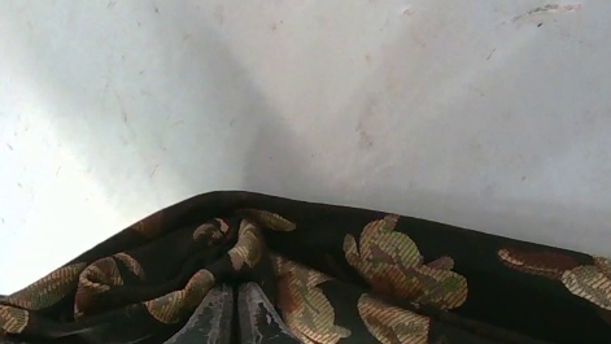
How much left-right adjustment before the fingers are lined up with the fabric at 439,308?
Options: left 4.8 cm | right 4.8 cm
right 4.8 cm
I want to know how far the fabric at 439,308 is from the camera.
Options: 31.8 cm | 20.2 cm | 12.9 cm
12.9 cm
